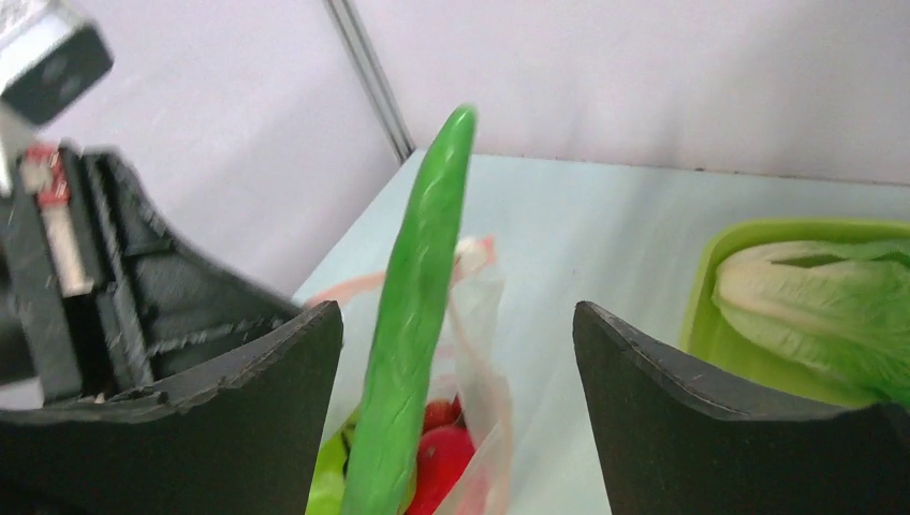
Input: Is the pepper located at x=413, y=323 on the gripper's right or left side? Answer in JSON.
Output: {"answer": "left"}
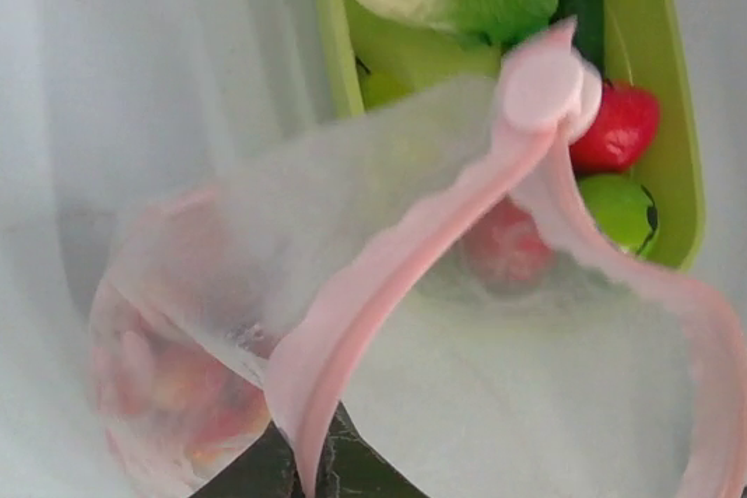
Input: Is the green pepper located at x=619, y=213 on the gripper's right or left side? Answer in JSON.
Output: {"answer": "right"}
